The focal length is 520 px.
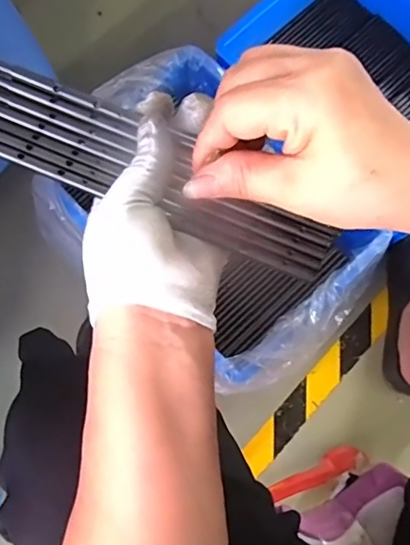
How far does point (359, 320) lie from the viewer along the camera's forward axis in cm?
79.8

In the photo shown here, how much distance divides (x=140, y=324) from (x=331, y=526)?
37.3cm

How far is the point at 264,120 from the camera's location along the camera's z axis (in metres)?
0.239

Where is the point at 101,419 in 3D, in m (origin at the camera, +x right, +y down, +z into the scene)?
(-0.052, 0.074, 0.256)

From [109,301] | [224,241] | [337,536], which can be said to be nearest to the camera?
[109,301]

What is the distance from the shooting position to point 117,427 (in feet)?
0.820

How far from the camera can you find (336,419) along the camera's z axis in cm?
76.8

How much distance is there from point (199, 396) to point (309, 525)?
32.6 centimetres

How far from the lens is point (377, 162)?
23.2cm

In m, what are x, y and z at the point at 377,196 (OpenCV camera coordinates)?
(0.077, -0.034, 0.239)

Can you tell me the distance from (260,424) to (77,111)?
0.569 m

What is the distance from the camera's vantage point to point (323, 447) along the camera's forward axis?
0.756m

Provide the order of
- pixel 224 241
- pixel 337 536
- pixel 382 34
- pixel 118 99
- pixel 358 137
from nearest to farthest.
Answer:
pixel 358 137 → pixel 224 241 → pixel 337 536 → pixel 118 99 → pixel 382 34

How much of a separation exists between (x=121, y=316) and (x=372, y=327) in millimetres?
621

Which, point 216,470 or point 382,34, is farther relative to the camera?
point 382,34

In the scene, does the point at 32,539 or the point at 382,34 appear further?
the point at 382,34

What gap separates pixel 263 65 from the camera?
253mm

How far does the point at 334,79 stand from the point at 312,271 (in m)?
0.117

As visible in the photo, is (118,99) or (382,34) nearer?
(118,99)

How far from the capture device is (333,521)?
512 mm

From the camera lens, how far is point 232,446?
0.402m

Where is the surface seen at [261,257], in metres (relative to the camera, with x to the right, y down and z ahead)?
(0.033, -0.008, 0.306)

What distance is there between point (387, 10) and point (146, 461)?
2.953 feet
